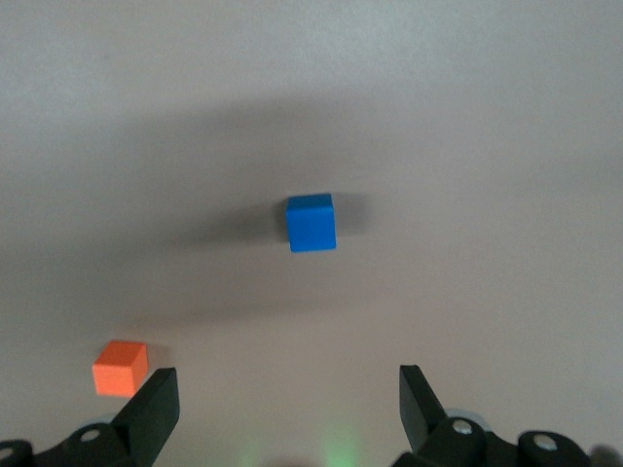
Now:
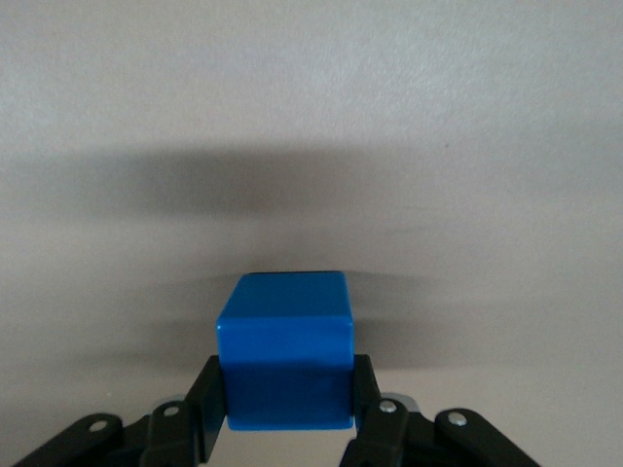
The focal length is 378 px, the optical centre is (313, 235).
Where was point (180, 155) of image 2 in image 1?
[269, 155]
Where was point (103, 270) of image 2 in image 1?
[239, 204]
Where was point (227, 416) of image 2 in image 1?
on the gripper
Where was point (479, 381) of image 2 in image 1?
[399, 240]
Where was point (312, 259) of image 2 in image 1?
[325, 193]
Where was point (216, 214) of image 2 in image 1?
[285, 177]
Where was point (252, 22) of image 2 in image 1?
[296, 103]
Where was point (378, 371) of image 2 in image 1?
[355, 238]
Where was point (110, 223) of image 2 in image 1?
[242, 184]
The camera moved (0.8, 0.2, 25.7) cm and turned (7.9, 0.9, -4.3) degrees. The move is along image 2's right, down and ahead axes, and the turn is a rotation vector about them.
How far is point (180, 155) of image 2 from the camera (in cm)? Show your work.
Match in image 1: (269, 155)
Lens distortion: small
Corrected for the turn = (269, 155) rotated by (-7.9, -0.9, 4.3) degrees = (268, 205)
Disparity in x = 268 − 180 = 88 px
Pixels from centre = 268 − 313 = -45 px
Depth = (focal length × move right − pixels from centre × move ahead) ÷ disparity = (378 × 0.8 − (-45) × 25.7) ÷ 88 = (302.4 − (-1156.5)) ÷ 88 = 1458.9 ÷ 88 = 16.6 cm
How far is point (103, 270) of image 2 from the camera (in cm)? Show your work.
Match in image 1: (239, 204)
Lens distortion: small
Corrected for the turn = (239, 204) rotated by (-7.9, -0.9, 4.3) degrees = (234, 250)
Disparity in x = 234 − 103 = 131 px
Pixels from centre = 234 − 313 = -79 px
Depth = (focal length × move right − pixels from centre × move ahead) ÷ disparity = (378 × 0.8 − (-79) × 25.7) ÷ 131 = (302.4 − (-2030.3)) ÷ 131 = 2332.7 ÷ 131 = 17.8 cm
